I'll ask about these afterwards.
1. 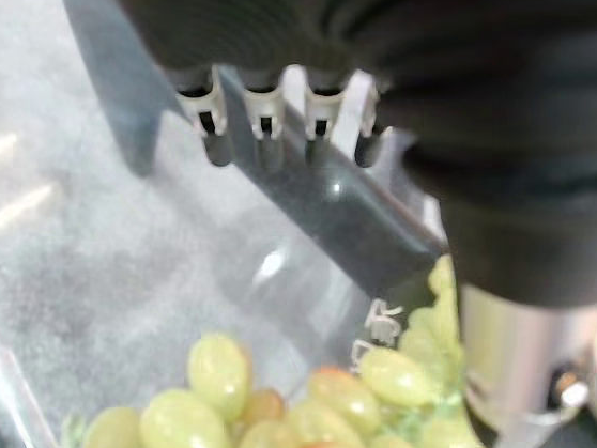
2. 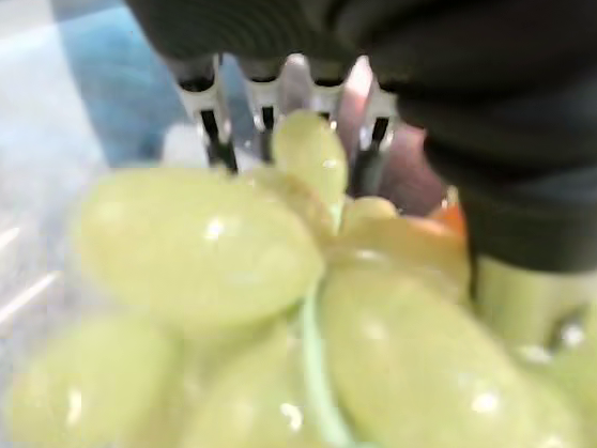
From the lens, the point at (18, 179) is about 592 mm away.
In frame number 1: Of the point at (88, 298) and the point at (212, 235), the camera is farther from the point at (212, 235).
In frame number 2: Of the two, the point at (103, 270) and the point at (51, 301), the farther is the point at (51, 301).
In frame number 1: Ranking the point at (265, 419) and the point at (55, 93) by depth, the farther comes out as the point at (55, 93).
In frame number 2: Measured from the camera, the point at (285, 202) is 78 mm away.
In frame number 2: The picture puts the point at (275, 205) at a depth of 68 mm.
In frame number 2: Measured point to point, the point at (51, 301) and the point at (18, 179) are 267 mm apart.
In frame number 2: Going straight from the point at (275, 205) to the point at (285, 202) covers 11 mm.
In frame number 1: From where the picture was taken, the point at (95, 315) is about 500 mm away.
